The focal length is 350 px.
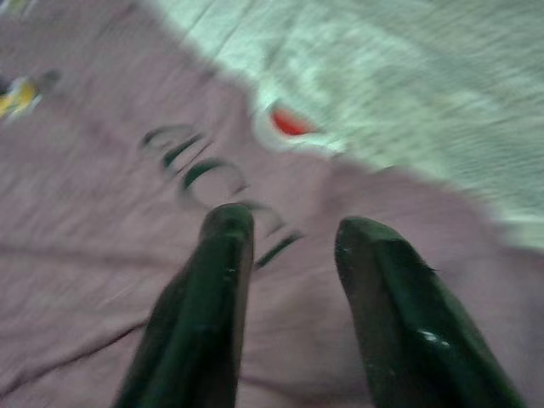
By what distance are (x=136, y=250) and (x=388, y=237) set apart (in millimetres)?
177

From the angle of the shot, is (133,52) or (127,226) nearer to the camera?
(127,226)

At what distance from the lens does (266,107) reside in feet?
0.918

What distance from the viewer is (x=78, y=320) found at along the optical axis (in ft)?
0.635

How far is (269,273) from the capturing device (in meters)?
0.182

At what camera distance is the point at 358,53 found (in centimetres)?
36.3

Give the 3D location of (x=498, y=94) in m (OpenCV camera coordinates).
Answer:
(0.182, -0.090, 0.278)

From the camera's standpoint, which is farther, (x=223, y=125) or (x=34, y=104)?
(x=34, y=104)

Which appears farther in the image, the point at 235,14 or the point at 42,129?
the point at 235,14

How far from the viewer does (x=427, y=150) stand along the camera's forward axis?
259 mm

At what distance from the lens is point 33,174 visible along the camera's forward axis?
1.026 ft

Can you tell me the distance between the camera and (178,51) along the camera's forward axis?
1.300 ft

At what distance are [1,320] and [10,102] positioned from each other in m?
0.355

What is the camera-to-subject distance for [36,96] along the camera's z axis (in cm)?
43.1

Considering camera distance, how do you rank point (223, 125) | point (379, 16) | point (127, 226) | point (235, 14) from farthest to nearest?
point (235, 14) > point (379, 16) > point (223, 125) > point (127, 226)

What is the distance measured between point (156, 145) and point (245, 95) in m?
0.085

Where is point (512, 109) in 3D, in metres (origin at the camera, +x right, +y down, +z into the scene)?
(0.184, -0.074, 0.264)

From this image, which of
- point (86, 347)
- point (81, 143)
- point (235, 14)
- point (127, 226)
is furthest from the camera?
point (235, 14)

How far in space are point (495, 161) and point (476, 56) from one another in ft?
0.444

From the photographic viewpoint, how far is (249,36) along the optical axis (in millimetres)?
447

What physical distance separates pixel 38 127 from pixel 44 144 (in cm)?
4.4

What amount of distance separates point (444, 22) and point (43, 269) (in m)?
0.430

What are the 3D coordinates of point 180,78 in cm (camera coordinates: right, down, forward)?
(-9.5, -12.7, 34.6)
